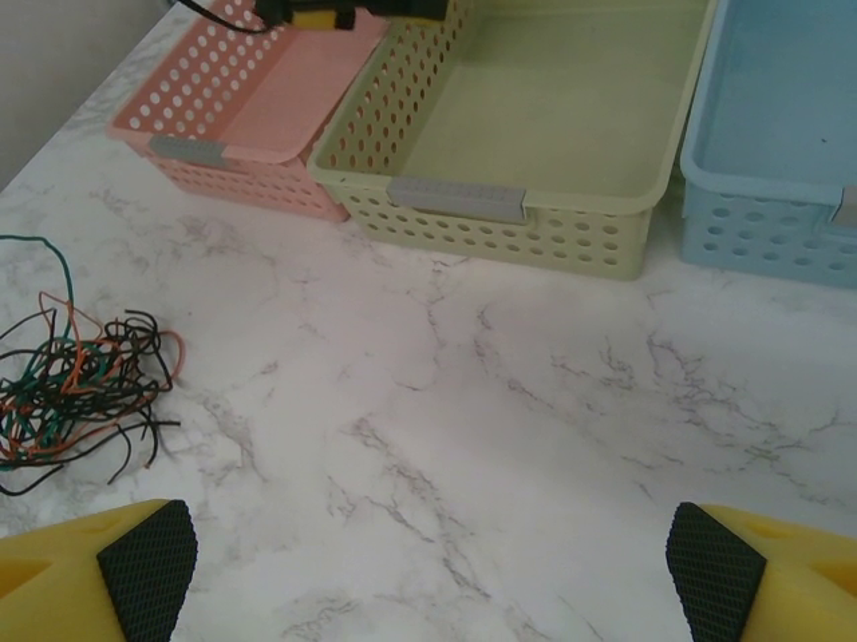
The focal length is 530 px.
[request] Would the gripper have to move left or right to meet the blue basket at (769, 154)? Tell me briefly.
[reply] Right.
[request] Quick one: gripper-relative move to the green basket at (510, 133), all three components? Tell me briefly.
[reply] Roughly 60 mm right, 29 mm up and 360 mm forward.
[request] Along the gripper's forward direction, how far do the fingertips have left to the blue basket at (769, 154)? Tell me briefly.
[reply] 279 mm along the approach axis.
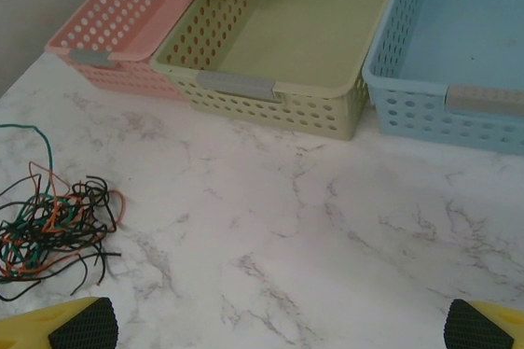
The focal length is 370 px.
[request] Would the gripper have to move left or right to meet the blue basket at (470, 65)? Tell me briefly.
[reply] Right.
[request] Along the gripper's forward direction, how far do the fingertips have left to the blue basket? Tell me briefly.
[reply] 304 mm along the approach axis.
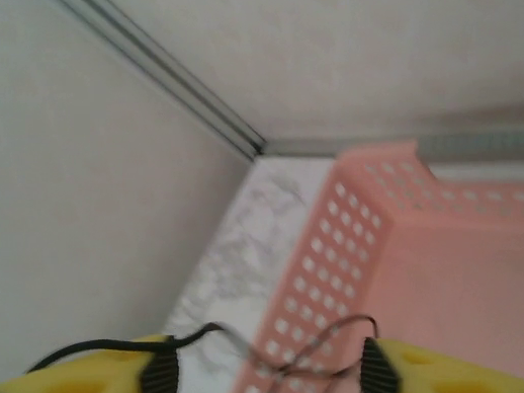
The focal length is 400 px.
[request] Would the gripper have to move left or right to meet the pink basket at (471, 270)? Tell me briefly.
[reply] Right.
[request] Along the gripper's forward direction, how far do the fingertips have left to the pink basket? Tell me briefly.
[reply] 149 mm along the approach axis.
